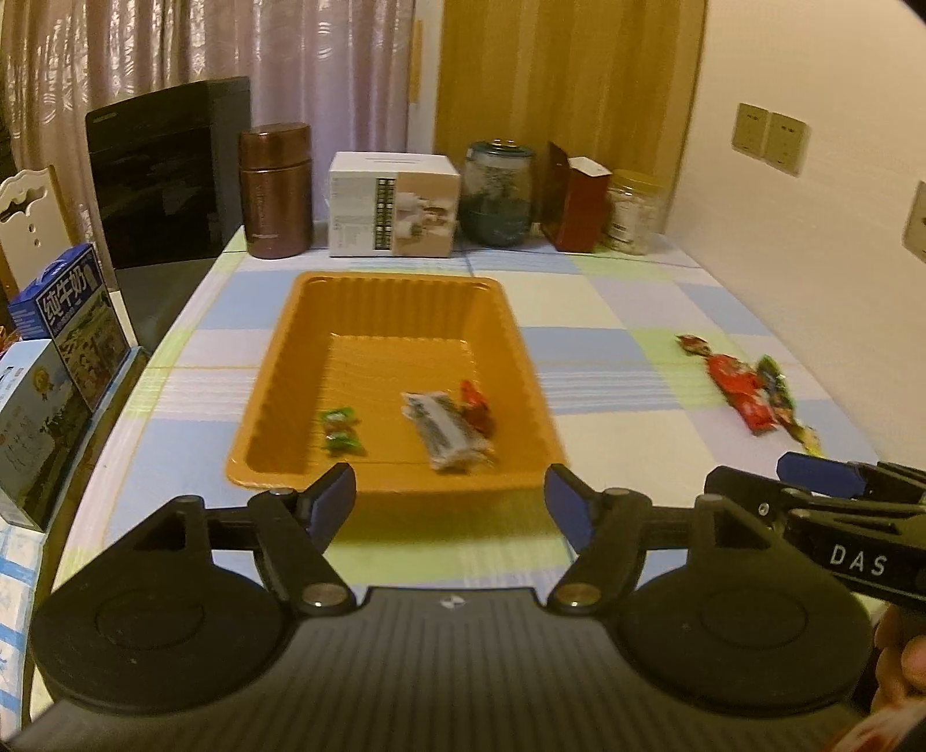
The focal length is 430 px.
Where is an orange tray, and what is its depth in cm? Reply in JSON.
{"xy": [355, 341], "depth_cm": 45.0}
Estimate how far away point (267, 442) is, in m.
0.27
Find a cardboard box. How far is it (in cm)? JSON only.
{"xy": [390, 205], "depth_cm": 56.8}
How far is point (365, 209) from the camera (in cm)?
56.5
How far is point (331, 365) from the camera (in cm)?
41.5
